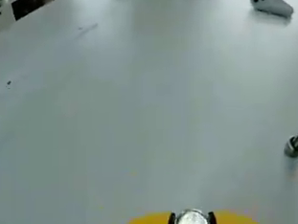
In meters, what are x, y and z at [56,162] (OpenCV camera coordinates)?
(-0.106, 0.053, 0.206)

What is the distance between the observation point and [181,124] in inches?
8.69

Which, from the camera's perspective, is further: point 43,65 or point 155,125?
point 43,65

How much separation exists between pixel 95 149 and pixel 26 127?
0.124 meters

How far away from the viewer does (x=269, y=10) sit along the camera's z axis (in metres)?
0.463

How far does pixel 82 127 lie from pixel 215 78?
188 millimetres

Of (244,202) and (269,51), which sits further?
(269,51)

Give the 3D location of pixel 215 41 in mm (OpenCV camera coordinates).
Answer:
(120, -133, 346)

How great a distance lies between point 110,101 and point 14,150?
0.491 feet

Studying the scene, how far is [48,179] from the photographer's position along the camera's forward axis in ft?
0.628

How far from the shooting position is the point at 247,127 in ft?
0.676

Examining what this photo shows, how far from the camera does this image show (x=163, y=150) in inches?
7.89

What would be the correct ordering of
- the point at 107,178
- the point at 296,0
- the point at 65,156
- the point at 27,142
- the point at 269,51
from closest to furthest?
the point at 107,178, the point at 65,156, the point at 27,142, the point at 269,51, the point at 296,0

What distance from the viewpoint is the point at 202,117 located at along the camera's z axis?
22.4 cm

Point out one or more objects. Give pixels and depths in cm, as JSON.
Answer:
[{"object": "white controller", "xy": [271, 3], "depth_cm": 45.0}, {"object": "white table", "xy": [108, 109], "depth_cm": 25.0}]

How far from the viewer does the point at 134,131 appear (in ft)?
0.726

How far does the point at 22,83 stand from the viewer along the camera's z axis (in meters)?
0.328

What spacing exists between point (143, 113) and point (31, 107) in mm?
182
